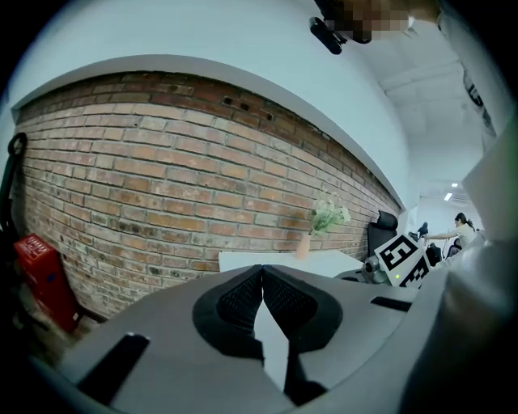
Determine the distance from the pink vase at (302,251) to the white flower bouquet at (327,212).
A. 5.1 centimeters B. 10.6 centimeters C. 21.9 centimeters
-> C
